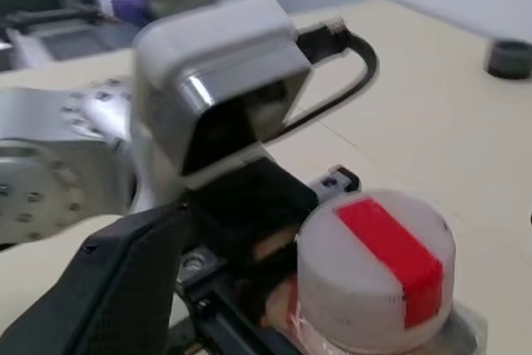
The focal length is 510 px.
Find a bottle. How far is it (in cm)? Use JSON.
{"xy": [367, 307], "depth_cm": 11.5}
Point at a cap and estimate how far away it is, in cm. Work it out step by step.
Location: (376, 249)
Edge pixels: (299, 270), (453, 276)
Apparent size = √((453 − 299)² + (276 − 270)²) = 154 px
True size ≈ 3.8 cm
Depth = focal length × true size ÷ apparent size = 510 × 3.8 ÷ 154 = 12.6 cm
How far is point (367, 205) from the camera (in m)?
0.14
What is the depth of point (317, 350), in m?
0.13
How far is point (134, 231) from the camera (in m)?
0.08
